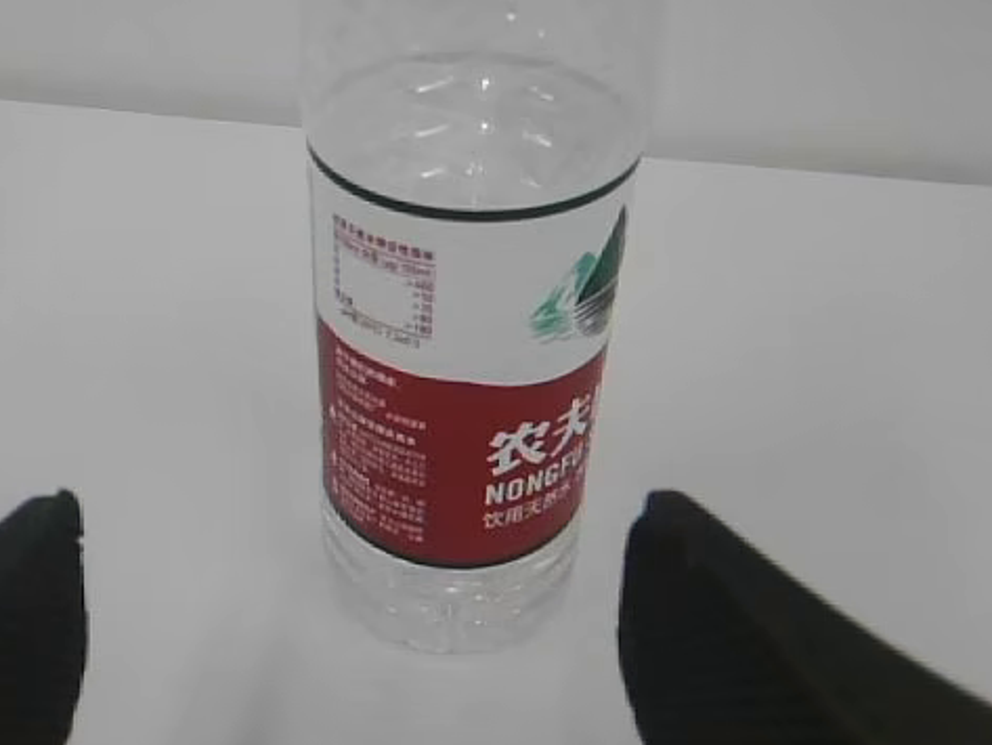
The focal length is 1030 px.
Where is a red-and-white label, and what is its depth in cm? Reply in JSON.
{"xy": [462, 322], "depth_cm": 18.1}
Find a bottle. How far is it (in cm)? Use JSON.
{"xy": [439, 508], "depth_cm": 21.0}
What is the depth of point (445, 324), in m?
0.181
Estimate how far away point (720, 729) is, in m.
0.091
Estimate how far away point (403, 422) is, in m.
0.199
